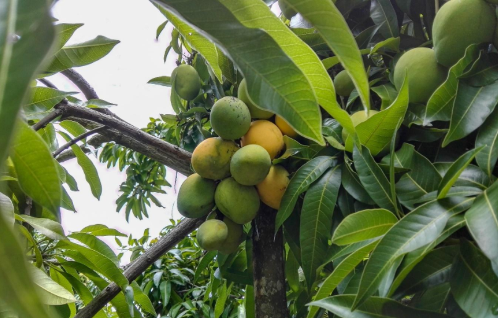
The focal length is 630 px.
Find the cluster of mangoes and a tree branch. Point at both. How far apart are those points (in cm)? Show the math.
Cluster of mangoes: at (234, 167), depth ≈ 106.3 cm
Tree branch: at (77, 139), depth ≈ 106.6 cm
Gap in the image plane ≈ 26.9 cm
Depth gap = 106.6 − 106.3 = 0.3 cm
Straight-line distance = √(gap in the image plane² + depth gap²) = √(26.9² + 0.3²) = 26.9 cm
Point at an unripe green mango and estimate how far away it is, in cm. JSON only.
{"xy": [419, 73], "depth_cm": 96.6}
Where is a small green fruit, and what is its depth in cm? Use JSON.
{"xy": [237, 200], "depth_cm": 107.8}
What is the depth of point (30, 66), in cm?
51.9
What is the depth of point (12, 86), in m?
0.517
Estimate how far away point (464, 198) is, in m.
0.841
